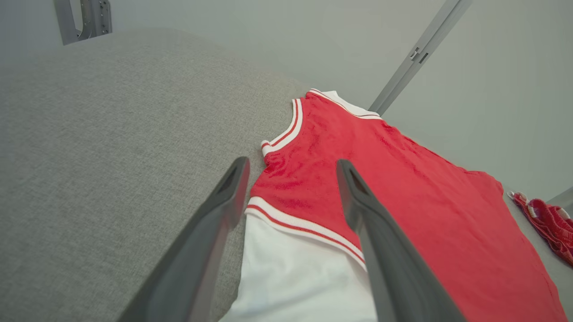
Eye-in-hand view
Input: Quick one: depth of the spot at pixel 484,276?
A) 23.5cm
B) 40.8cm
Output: A
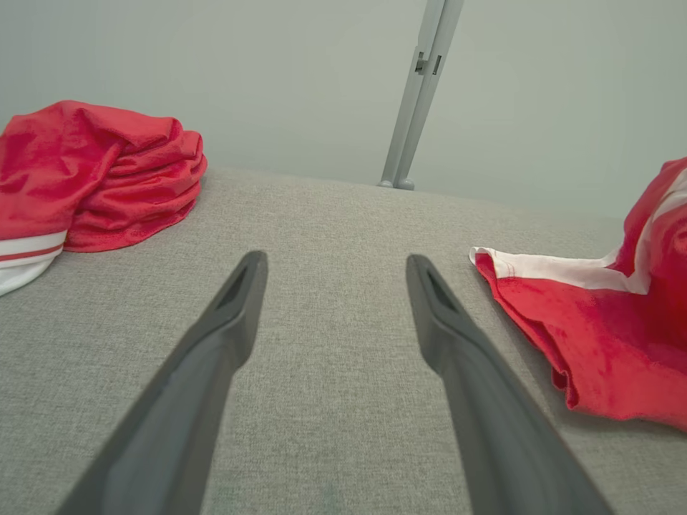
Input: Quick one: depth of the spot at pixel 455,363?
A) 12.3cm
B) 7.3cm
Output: B
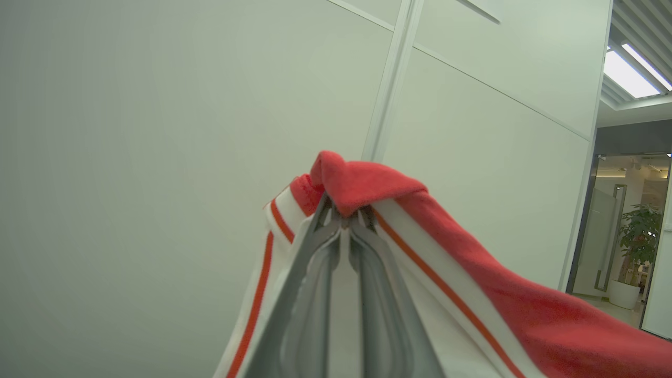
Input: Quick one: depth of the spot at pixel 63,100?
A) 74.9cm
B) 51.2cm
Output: B
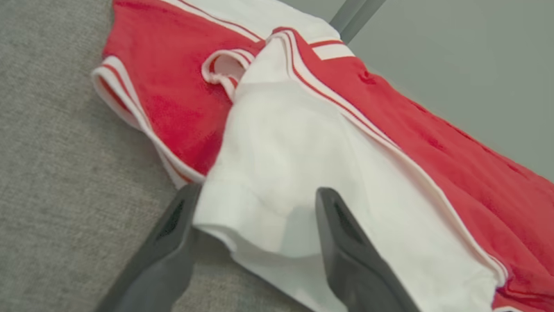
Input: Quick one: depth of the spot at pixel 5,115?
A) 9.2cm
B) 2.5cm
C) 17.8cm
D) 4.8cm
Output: A
